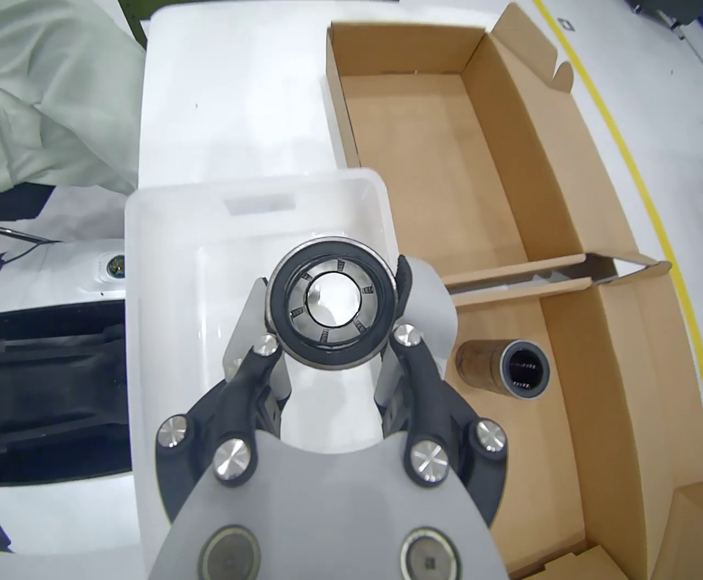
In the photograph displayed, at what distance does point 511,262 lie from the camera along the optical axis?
318 mm

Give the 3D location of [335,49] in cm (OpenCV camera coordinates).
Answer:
(-1.2, -28.3, 31.1)

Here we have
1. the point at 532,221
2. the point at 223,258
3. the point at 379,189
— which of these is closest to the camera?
the point at 379,189

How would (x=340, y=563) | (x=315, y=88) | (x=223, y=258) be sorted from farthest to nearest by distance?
(x=315, y=88), (x=223, y=258), (x=340, y=563)

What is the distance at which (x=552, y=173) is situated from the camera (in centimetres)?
27.7

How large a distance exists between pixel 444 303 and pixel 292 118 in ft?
1.092

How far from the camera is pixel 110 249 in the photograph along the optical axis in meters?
0.481

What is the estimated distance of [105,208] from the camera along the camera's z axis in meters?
0.822

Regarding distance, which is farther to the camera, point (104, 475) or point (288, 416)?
point (104, 475)

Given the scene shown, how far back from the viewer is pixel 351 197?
0.239m

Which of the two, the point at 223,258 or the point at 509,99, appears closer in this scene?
the point at 223,258

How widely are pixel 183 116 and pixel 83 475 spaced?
0.605 meters

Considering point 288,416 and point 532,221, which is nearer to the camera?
point 288,416

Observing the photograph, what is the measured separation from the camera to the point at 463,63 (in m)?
0.360

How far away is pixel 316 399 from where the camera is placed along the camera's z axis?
0.859ft

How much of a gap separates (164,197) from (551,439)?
0.451 meters

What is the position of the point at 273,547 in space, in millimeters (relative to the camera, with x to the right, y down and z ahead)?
(-13, 49, 45)

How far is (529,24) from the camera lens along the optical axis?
1.101 feet

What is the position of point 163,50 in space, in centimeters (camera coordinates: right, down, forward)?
(-24.7, -31.0, 33.1)

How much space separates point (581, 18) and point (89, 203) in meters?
3.077

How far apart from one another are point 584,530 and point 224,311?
1.561 feet

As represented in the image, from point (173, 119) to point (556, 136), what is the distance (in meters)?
0.487

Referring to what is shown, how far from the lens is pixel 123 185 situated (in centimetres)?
49.6
